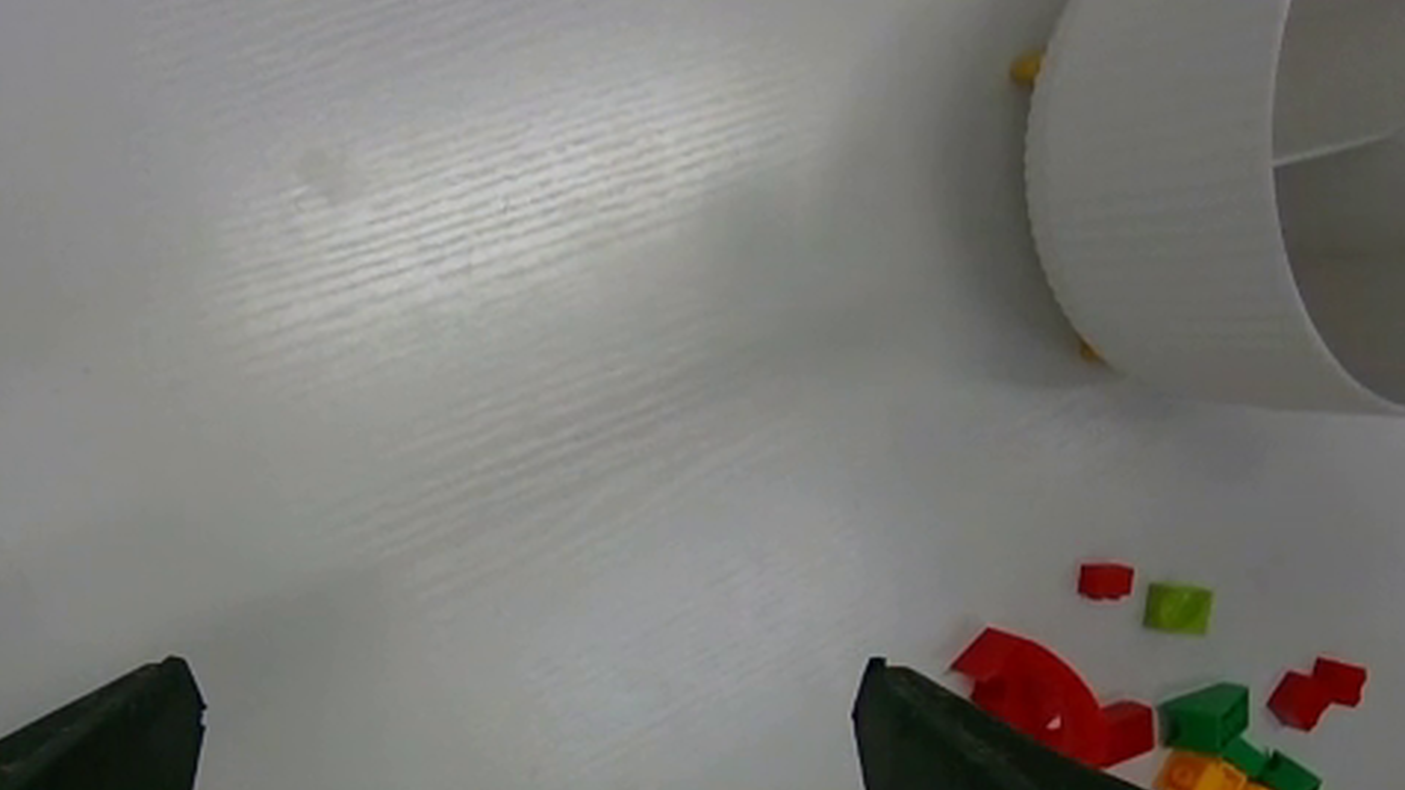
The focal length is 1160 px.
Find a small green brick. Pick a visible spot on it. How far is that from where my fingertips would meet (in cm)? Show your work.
Where the fingertips would meet: at (521, 690), depth ≈ 14.9 cm
Small green brick: at (1206, 720), depth ≈ 39.5 cm
Ahead = object depth - fingertip depth = 39.5 - 14.9 = 24.6 cm
Right of the fingertips ≈ 22.5 cm
Down from the fingertips ≈ 4.1 cm
Total distance = √(ahead² + right² + down²) = √(24.6² + 22.5² + 4.1²) = 33.6 cm
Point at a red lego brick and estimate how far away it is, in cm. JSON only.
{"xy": [1103, 582], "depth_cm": 37.8}
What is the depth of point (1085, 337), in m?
0.341
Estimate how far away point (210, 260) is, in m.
0.263
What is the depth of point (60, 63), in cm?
24.5
